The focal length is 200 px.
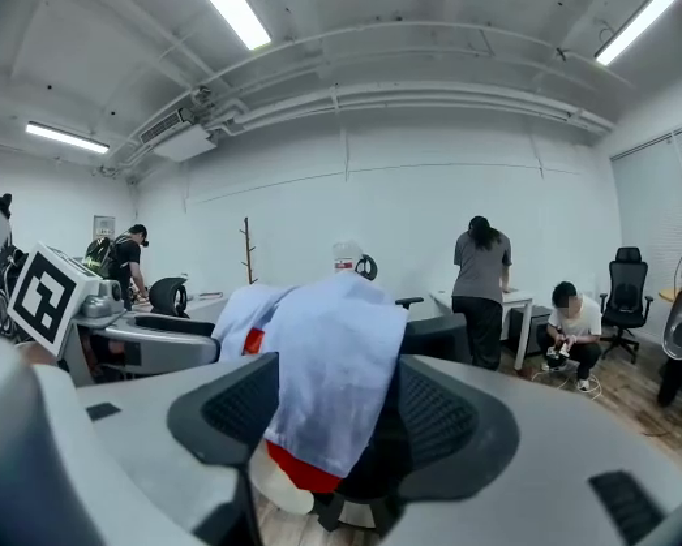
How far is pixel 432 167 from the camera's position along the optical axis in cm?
178.5

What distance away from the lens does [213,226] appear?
232.9cm

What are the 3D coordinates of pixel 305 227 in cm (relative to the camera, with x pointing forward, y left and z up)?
(210.2, 38.9, 50.1)

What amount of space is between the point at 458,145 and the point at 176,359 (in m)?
2.560

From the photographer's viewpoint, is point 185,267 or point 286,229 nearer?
point 286,229

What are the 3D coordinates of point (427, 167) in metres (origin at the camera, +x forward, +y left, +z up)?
(1.795, -0.911, 1.096)

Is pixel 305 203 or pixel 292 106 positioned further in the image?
pixel 305 203

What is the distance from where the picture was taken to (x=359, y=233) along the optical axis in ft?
6.577

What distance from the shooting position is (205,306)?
5.940 ft

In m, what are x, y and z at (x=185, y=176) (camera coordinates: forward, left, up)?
(2.359, 2.426, 1.468)

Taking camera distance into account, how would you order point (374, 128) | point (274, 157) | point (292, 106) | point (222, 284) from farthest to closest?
point (222, 284)
point (274, 157)
point (374, 128)
point (292, 106)

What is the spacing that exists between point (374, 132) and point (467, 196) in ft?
3.996

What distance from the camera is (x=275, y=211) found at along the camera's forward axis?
2149 mm

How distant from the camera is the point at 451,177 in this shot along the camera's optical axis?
175.7 centimetres

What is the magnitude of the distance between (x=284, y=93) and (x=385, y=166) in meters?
1.550

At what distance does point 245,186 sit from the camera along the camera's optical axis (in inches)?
86.13

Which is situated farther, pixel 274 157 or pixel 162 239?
pixel 162 239

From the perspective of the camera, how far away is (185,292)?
743 millimetres

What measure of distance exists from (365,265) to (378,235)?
0.772 metres

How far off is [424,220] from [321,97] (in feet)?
5.095

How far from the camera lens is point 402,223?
6.271 feet

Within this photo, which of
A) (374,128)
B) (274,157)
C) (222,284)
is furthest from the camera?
(222,284)

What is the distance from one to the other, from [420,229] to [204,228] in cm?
277.0
